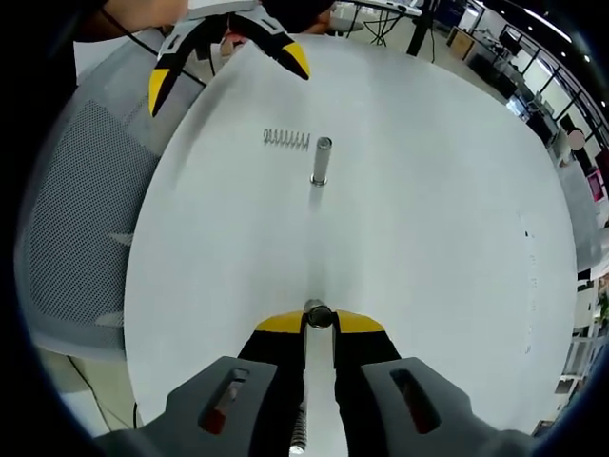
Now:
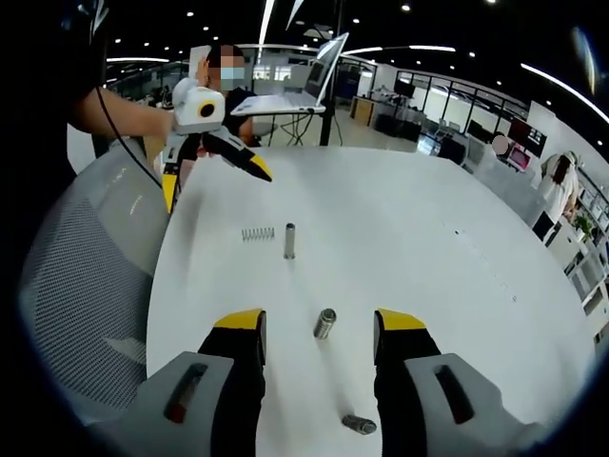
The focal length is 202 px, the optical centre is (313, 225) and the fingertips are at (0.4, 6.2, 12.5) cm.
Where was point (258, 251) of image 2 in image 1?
[280, 161]
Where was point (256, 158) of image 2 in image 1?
[293, 46]
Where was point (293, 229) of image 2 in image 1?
[328, 148]
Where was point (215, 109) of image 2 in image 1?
out of view
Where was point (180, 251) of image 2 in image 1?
[183, 143]
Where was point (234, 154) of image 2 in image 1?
[265, 39]
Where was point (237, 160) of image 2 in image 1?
[268, 47]
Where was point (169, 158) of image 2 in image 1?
[169, 49]
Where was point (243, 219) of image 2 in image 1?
[273, 115]
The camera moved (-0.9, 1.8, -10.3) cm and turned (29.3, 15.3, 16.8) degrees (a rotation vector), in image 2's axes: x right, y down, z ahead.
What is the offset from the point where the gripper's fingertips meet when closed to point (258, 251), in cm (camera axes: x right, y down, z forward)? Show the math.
Match in image 1: (280, 161)
Lens distortion: small
Without the rotation = (280, 161) rotated by (-29.3, -15.3, -16.8) degrees = (218, 287)
Parallax in x = 218 − 258 = -40 px
Pixels from centre = 218 − 313 = -95 px
Depth = (focal length × move right − pixels from centre × move ahead) / parallax = (202 × (-0.9) − (-95) × (-10.3)) / (-40) = (-181.8 − 978.5) / (-40) = -1160.3 / (-40) = 29.0 cm
Right of the camera ≈ -8.1 cm
Down from the camera ≈ 3.9 cm
From the fingertips = (right, down, depth) − fingertips = (-8.1, 3.9, 29.0) − (0.4, 6.2, 12.5) = (-8.5, -2.3, 16.5) cm
Between the fingers? no
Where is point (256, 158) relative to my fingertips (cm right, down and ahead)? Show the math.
Match in image 1: (293, 46)
Lens distortion: too large to triangulate
Depth by eye ≈ 29.8 cm
Right of the camera ≈ -9.0 cm
Down from the camera ≈ -10.5 cm
From the fingertips = (right, down, depth) − fingertips = (-9.0, -10.5, 29.8) − (0.4, 6.2, 12.5) = (-9.4, -16.7, 17.3) cm
Between the fingers? no
